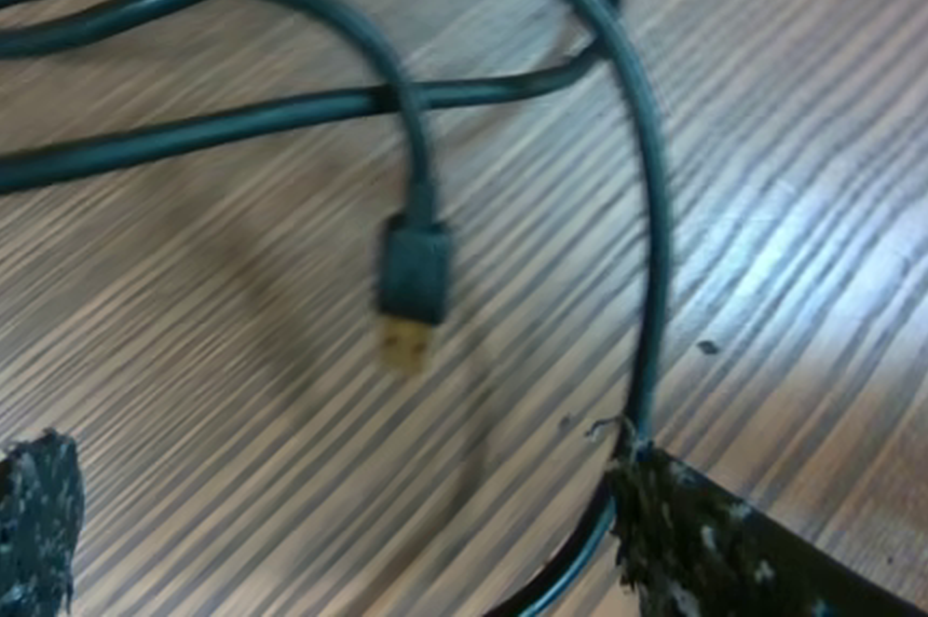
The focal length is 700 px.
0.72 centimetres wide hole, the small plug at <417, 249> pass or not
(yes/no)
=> no
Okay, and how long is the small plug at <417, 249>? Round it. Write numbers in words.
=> four centimetres
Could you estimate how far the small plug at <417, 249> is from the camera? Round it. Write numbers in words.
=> seventeen centimetres
